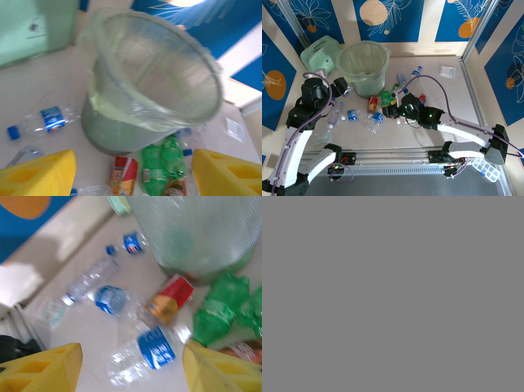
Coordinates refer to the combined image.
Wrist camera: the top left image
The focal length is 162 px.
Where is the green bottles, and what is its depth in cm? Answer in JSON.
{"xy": [165, 162], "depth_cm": 43.9}
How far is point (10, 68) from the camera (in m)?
0.455
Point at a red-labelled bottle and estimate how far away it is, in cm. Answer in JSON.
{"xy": [123, 176], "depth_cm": 36.9}
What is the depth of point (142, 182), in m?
0.423
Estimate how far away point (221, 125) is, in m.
0.718
